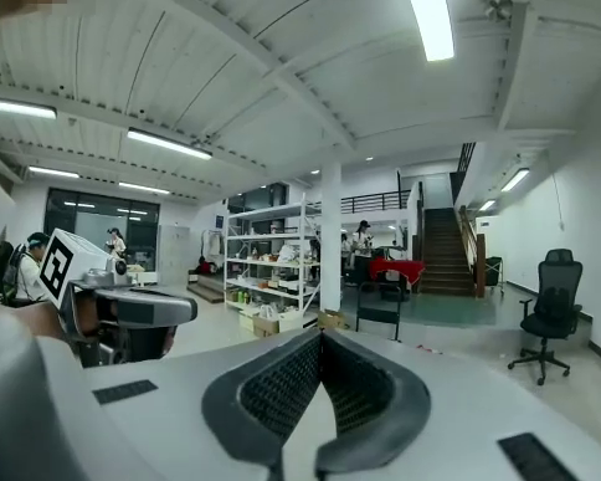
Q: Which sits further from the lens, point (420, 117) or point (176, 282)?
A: point (176, 282)
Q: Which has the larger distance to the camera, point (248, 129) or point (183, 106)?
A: point (248, 129)
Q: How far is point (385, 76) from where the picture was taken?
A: around 1.33 meters
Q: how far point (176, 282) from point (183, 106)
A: around 5.09 meters
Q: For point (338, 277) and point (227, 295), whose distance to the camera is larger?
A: point (227, 295)
